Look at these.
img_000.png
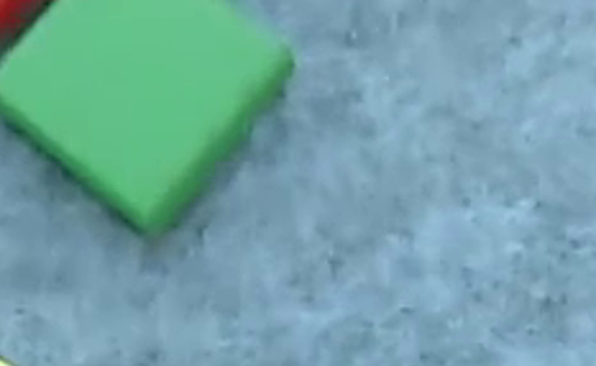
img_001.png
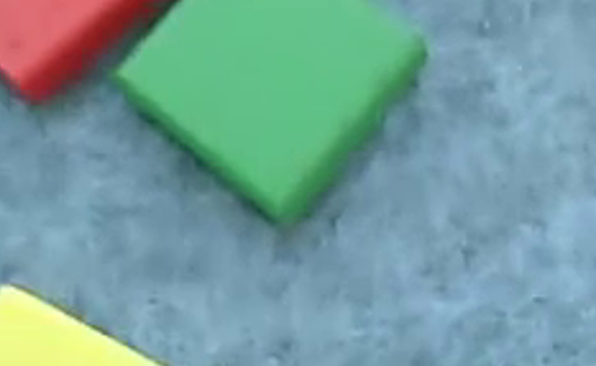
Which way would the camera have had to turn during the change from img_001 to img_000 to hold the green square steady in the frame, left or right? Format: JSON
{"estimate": "left"}
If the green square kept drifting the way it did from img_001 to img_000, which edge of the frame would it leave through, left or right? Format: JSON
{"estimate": "left"}
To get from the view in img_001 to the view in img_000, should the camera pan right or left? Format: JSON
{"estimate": "right"}
